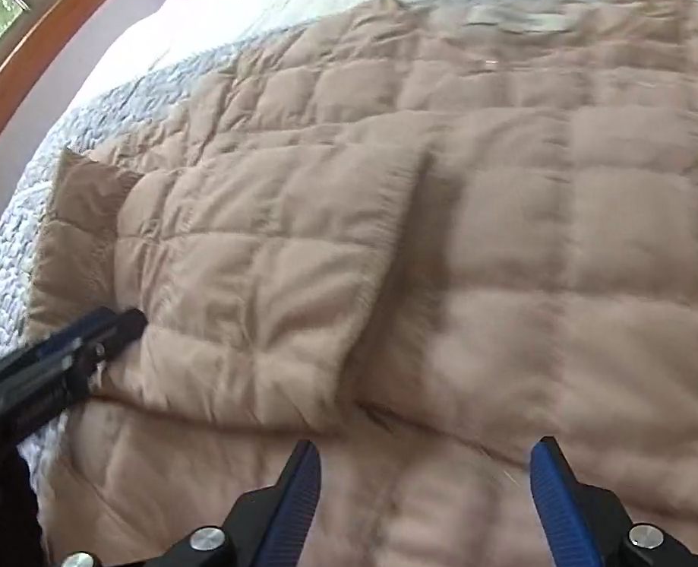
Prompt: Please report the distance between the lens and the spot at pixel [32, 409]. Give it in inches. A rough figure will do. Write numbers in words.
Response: eight inches

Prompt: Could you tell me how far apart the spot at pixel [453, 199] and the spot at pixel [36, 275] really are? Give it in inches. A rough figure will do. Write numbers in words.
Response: twelve inches

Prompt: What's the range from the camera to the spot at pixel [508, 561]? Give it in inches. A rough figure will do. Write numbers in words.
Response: five inches

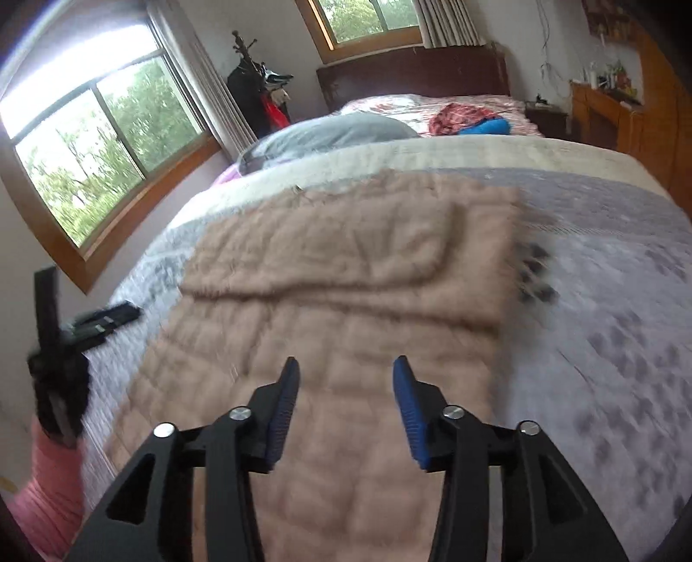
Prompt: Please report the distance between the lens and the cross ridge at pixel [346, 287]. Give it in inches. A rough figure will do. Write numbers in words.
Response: eleven inches

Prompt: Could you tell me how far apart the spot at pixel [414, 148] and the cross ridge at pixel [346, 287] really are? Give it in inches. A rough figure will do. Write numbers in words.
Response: fifteen inches

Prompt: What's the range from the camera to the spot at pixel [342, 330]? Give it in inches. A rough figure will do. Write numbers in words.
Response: ten inches

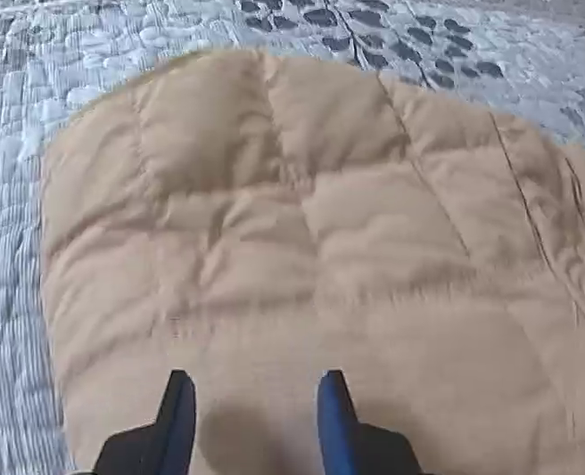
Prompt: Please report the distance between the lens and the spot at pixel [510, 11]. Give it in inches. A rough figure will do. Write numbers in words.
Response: nineteen inches

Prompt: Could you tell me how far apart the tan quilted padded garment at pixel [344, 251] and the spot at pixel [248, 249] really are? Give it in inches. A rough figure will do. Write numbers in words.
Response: one inch

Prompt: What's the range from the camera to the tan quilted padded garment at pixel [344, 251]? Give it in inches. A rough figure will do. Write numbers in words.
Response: six inches

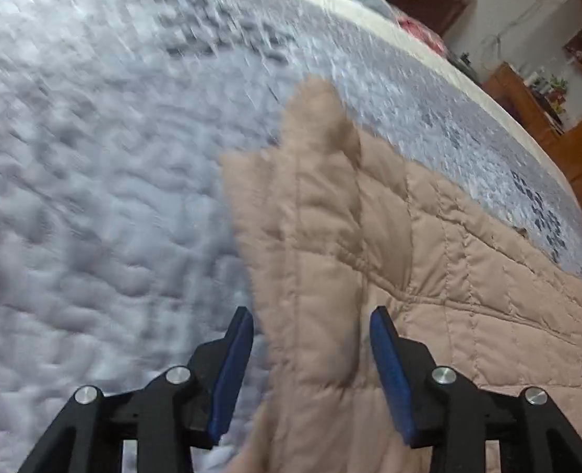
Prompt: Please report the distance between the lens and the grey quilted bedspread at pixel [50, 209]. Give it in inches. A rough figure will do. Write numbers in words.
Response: six inches

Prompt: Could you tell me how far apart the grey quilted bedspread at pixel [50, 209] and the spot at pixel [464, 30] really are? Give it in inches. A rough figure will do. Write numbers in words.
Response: one hundred twenty-two inches

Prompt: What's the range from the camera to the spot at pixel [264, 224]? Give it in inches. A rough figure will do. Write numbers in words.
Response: six inches

